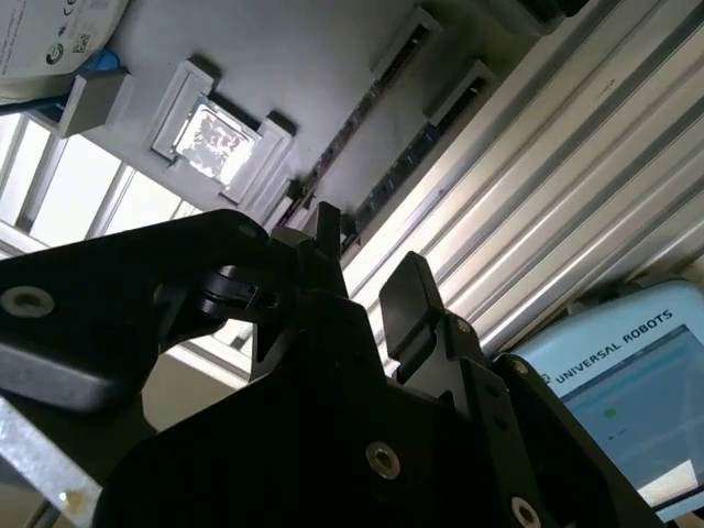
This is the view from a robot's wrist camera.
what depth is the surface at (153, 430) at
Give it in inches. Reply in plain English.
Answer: Relative to the camera, the surface at (153, 430) sits at a depth of 2.7 inches.
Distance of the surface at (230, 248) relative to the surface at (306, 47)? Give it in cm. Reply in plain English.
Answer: The direct distance between the surface at (306, 47) and the surface at (230, 248) works out to 15.9 centimeters.
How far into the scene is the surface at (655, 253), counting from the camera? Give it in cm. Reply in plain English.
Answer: The surface at (655, 253) is at a depth of 27.7 centimeters.
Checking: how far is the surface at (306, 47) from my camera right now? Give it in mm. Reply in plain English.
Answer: Looking through the camera, the surface at (306, 47) is about 218 millimeters away.
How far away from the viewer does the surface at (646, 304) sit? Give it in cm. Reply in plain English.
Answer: In camera coordinates, the surface at (646, 304) has a depth of 25.9 centimeters.
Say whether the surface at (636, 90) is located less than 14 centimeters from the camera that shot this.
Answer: No
